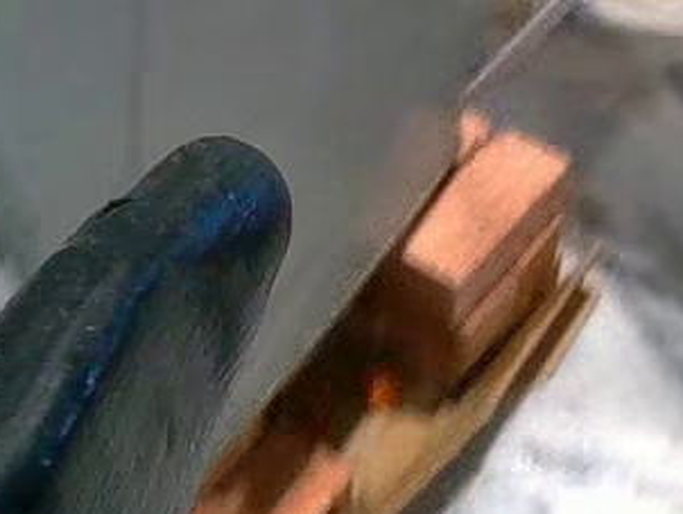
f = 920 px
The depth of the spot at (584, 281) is 1.06 metres.
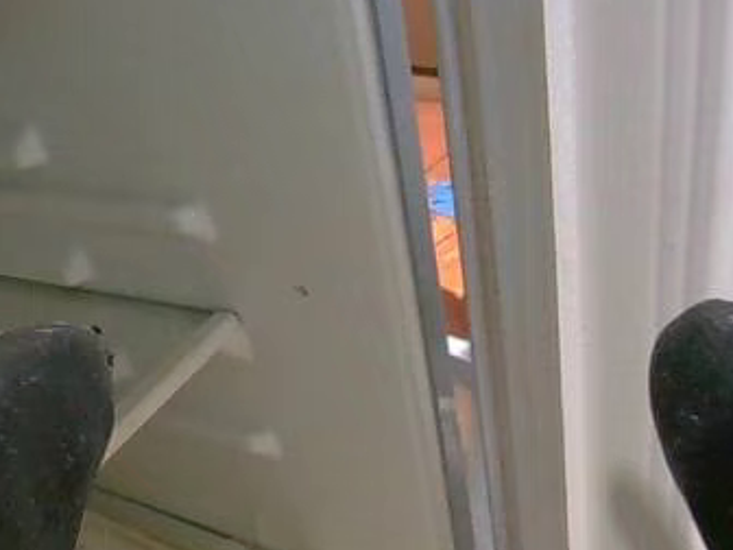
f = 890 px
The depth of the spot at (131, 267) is 0.40 metres.
